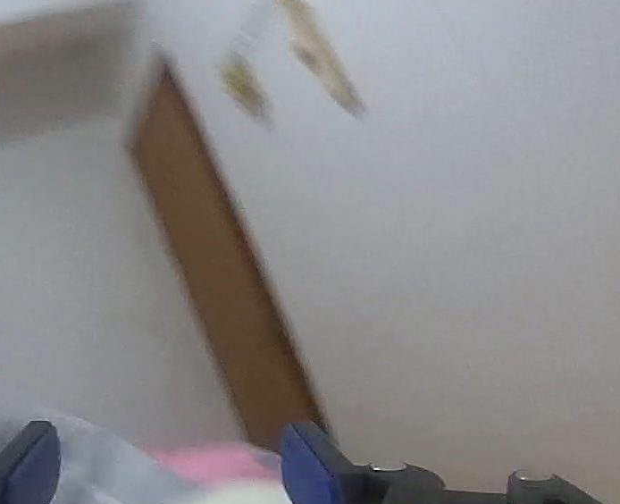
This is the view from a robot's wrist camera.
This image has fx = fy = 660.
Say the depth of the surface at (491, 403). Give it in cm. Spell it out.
One hundred fifty-one centimetres

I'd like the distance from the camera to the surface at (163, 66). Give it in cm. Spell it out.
Two hundred forty-six centimetres

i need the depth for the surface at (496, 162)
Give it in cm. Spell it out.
One hundred thirty centimetres

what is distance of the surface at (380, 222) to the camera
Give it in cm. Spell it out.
One hundred sixty-nine centimetres

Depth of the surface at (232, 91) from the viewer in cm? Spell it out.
Two hundred seven centimetres

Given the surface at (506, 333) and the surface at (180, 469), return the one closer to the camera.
The surface at (180, 469)

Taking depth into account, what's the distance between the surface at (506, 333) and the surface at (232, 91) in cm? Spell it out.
One hundred sixteen centimetres

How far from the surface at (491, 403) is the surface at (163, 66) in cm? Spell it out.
One hundred seventy-three centimetres

